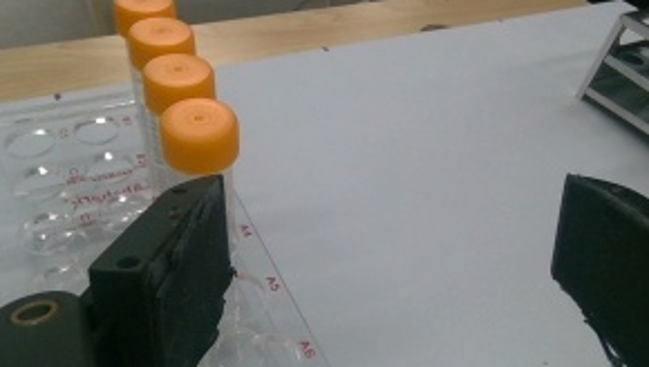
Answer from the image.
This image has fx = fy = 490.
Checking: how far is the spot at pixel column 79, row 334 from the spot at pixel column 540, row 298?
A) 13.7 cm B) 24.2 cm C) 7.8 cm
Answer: B) 24.2 cm
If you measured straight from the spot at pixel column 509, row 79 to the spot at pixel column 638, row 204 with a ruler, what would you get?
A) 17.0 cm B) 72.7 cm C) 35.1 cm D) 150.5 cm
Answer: C) 35.1 cm
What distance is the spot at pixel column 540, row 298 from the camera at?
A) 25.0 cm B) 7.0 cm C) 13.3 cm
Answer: A) 25.0 cm
